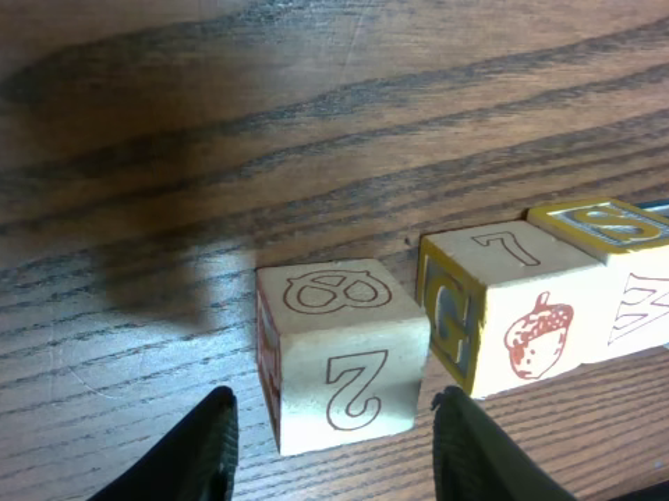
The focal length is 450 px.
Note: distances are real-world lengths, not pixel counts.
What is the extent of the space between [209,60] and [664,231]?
4.29 inches

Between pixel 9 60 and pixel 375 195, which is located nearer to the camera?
pixel 9 60

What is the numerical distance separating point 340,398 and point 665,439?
0.197 metres

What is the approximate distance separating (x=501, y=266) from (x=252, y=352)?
63 mm

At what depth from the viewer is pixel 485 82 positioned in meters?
0.103

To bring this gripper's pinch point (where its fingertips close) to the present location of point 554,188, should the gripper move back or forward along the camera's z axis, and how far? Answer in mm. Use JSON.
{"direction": "forward", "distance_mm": 27}

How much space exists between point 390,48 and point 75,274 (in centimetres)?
8.0

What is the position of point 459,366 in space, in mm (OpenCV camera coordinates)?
(29, 27, 105)

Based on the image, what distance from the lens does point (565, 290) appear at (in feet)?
0.316

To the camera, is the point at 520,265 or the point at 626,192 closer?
the point at 520,265

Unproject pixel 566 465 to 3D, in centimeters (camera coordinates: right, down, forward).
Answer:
(9.6, 8.9, 18.7)

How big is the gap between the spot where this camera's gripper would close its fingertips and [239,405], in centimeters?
3.6

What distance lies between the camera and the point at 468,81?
0.333 feet

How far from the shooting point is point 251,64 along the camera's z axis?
87 mm

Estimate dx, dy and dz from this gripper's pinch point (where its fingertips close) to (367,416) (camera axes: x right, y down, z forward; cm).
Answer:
(0.8, -0.1, -0.5)

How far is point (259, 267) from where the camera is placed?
0.345 feet

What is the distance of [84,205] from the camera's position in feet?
0.288

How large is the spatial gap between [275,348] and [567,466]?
166 mm

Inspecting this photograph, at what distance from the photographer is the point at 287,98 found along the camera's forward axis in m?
0.091

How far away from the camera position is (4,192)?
8.3cm

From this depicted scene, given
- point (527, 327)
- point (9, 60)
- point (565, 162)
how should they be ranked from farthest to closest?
point (565, 162) > point (527, 327) > point (9, 60)

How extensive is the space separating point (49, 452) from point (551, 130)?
0.148 metres

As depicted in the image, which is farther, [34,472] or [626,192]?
[626,192]

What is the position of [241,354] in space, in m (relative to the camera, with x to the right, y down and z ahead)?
(-0.023, 0.026, 0.114)

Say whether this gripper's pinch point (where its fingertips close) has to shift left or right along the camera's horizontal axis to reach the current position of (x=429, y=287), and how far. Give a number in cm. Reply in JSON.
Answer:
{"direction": "right", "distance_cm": 2.6}

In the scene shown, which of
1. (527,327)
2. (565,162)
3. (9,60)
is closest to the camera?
(9,60)

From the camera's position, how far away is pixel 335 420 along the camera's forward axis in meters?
0.088
